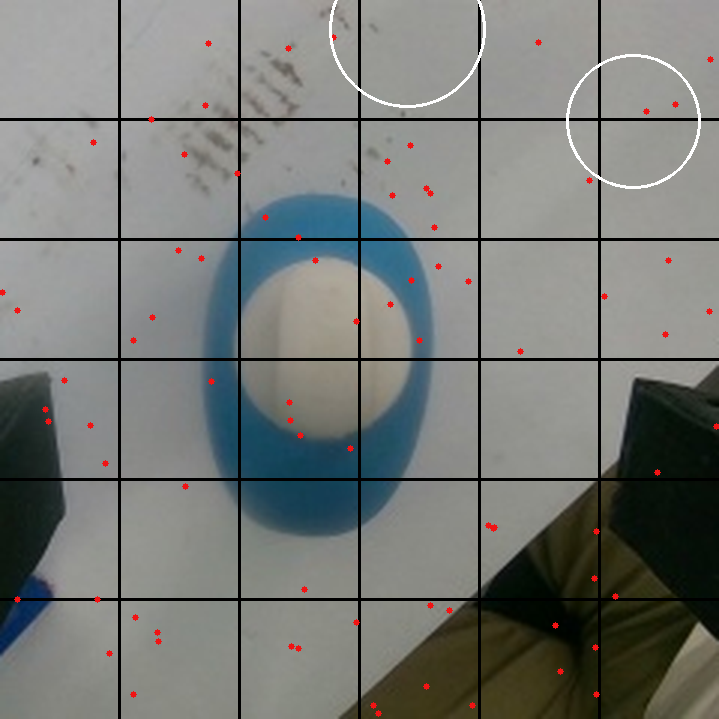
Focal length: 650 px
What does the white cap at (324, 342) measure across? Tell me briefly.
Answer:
I'd estimate 3.3 centimetres.
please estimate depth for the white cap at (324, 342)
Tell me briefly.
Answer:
It's about 11.1 centimetres away.
